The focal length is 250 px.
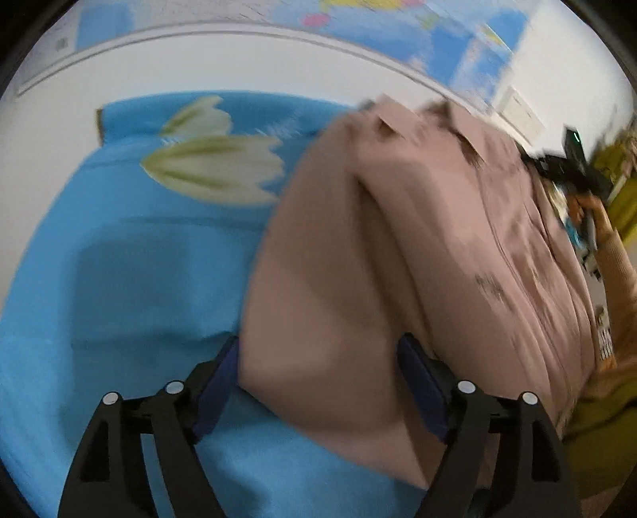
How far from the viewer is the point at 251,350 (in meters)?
0.12

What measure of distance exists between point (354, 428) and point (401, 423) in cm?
2.3

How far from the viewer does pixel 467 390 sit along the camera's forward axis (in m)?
0.07

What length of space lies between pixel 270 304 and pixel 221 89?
325 mm

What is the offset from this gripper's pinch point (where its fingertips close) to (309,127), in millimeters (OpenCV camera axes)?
(-13, -255, 192)

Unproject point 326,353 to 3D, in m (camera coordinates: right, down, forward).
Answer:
(0.004, 0.038, 0.114)

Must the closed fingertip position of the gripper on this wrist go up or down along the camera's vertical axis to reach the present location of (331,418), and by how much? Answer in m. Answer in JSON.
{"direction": "down", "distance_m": 0.034}

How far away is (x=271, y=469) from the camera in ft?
0.30

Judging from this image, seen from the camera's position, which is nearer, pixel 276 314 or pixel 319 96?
pixel 276 314

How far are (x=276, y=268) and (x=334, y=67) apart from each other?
34.4 centimetres

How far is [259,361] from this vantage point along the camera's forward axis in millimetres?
112

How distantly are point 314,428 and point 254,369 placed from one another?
43 millimetres

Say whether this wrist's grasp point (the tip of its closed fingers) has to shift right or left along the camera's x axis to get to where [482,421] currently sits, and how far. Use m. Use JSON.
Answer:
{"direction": "right", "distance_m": 0.050}

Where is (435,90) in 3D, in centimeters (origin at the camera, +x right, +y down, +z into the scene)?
(21.6, -33.7, 31.8)

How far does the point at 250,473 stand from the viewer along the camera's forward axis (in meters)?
0.09

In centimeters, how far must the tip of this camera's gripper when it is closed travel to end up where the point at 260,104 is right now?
32.6

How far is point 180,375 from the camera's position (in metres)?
0.11

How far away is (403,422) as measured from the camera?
0.325ft

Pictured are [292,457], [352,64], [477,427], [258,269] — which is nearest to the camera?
[477,427]

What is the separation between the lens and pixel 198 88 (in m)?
0.24

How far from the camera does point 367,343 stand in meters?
0.12

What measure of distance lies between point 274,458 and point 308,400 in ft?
0.12

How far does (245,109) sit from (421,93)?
0.30 meters

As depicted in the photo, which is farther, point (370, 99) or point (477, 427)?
point (370, 99)

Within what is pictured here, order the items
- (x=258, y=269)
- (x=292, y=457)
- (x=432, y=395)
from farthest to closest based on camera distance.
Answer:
(x=258, y=269) → (x=292, y=457) → (x=432, y=395)

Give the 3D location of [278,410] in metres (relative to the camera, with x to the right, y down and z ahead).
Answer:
(-0.020, 0.067, 0.108)

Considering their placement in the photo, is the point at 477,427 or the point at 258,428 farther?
the point at 258,428
